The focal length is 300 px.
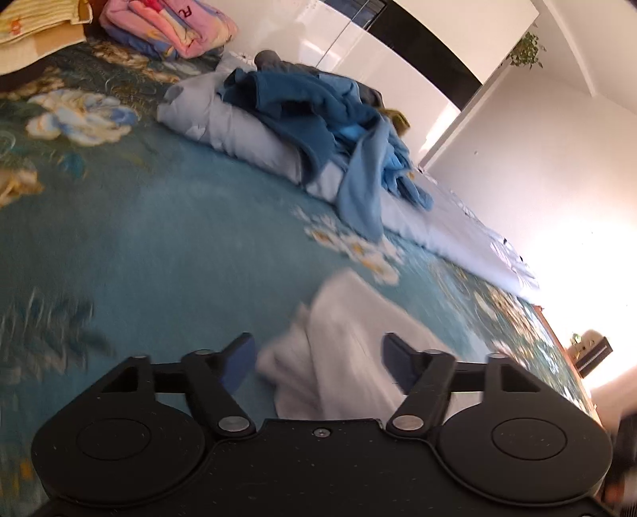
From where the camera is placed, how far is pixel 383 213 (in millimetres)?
533

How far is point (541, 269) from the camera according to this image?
6.636 feet

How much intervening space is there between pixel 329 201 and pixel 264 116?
17.6cm

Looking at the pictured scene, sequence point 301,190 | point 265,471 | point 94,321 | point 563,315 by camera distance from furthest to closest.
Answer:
point 563,315 → point 301,190 → point 94,321 → point 265,471

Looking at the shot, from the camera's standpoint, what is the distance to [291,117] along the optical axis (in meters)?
0.43

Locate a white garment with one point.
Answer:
(350, 350)

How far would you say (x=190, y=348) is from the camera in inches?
6.97

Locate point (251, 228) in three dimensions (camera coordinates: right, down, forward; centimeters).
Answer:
(-8.0, -4.1, 32.2)

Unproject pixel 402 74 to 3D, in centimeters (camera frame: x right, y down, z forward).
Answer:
(49.8, -121.3, 155.9)

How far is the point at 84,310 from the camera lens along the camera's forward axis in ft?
0.47

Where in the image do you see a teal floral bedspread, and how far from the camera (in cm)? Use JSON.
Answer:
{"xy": [167, 247], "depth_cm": 22.9}

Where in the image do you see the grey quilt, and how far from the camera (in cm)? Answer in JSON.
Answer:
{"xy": [247, 135], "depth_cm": 38.7}

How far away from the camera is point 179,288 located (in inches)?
8.15

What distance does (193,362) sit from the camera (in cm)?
8.7

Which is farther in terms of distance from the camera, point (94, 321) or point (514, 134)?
point (514, 134)

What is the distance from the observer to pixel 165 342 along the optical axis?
0.17 meters

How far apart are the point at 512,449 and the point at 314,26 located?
183.7 centimetres

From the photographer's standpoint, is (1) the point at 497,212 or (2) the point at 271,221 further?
(1) the point at 497,212

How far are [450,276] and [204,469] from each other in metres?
0.64

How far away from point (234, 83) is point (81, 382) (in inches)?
19.46
